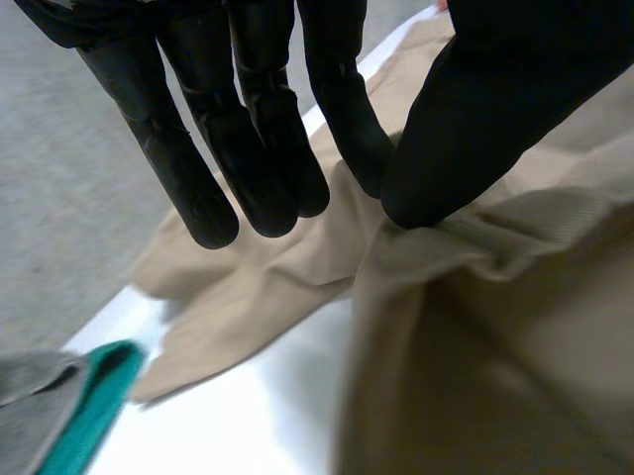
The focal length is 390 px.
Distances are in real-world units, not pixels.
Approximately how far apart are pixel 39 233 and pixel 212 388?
463mm

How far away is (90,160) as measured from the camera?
1.857 ft

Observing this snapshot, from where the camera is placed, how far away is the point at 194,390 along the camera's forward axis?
229mm

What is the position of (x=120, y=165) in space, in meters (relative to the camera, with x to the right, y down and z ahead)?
(-0.300, -0.114, 0.588)

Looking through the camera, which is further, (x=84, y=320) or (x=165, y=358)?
(x=84, y=320)

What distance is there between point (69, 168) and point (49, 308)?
20.1 cm

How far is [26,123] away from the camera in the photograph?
0.524 meters

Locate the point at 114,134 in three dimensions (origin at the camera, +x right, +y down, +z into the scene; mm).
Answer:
(-307, -161, 581)

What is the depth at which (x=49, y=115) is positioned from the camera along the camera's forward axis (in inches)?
21.15

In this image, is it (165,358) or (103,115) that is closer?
(165,358)

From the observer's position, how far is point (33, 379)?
0.303m

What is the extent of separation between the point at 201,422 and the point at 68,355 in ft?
0.570

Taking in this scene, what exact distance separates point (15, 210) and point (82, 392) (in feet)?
1.212

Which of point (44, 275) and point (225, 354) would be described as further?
point (44, 275)

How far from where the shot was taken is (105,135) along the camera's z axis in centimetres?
57.5

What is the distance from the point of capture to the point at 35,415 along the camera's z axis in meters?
0.279

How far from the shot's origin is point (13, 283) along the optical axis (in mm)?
522

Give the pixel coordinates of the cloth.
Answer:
(495,346)
